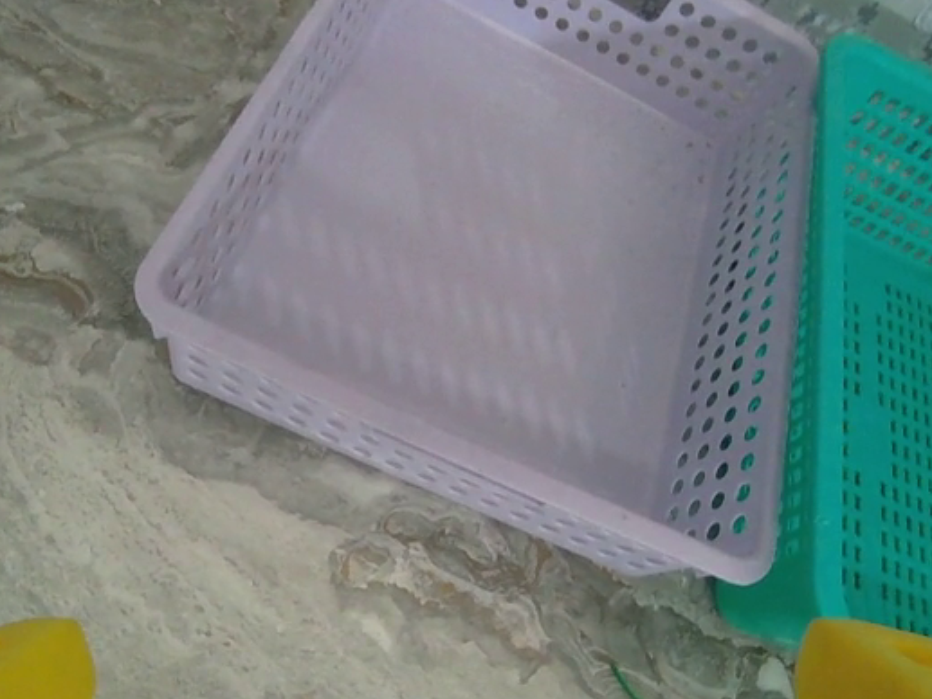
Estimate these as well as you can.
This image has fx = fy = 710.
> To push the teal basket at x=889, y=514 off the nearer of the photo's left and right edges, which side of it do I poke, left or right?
left
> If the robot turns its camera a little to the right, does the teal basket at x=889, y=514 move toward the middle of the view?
yes
